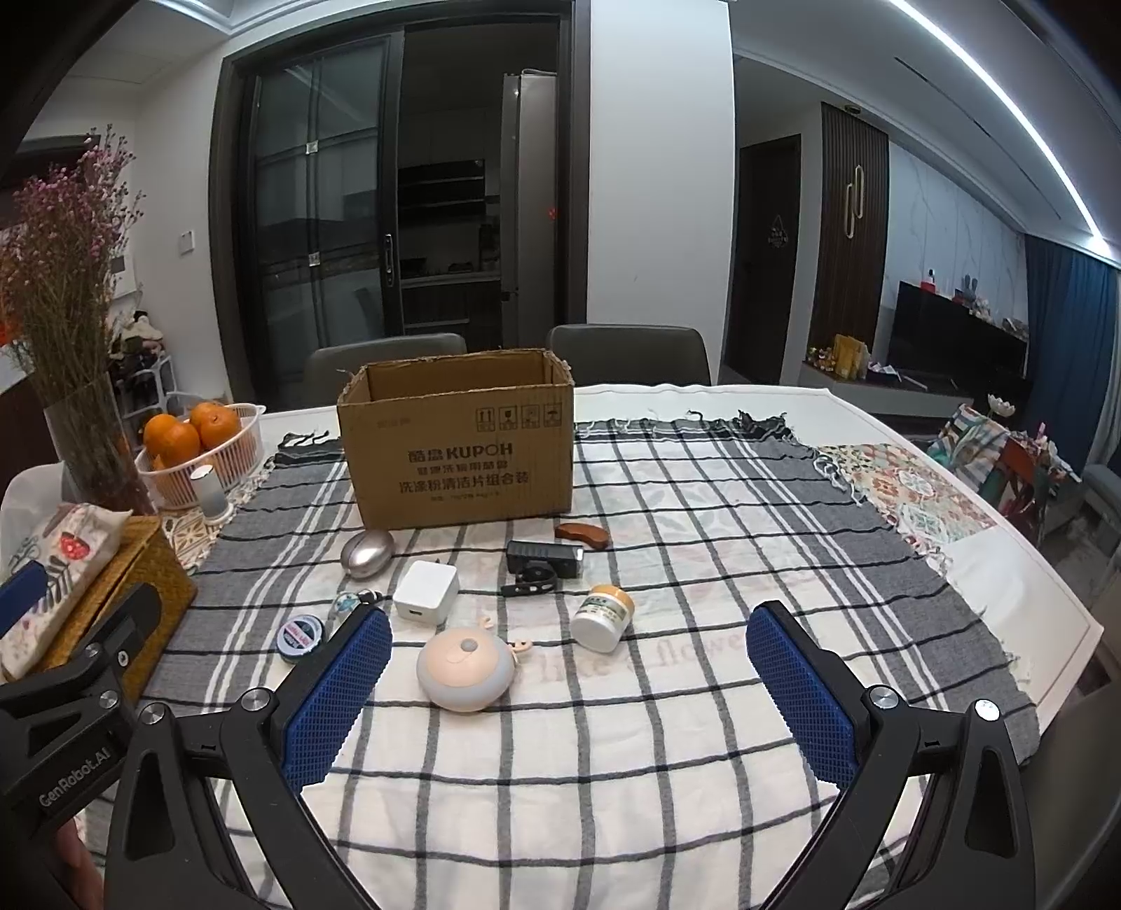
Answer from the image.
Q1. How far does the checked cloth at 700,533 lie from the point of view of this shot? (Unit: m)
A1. approximately 0.449m

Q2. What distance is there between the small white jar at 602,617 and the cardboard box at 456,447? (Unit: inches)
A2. approximately 8.3in

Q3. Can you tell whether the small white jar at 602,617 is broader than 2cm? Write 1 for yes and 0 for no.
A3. 1

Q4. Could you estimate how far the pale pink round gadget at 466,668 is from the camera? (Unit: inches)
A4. approximately 10.5in

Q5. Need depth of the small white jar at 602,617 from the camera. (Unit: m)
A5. approximately 0.304m

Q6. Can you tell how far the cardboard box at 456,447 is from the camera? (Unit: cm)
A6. approximately 40.3cm

